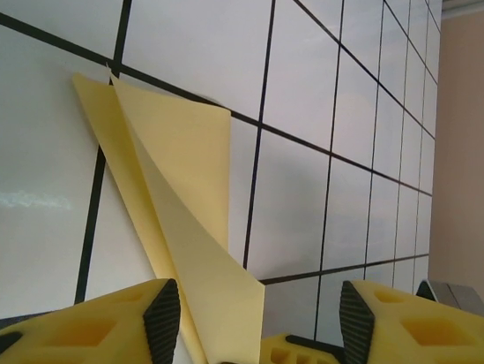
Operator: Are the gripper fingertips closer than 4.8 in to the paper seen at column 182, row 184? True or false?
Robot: true
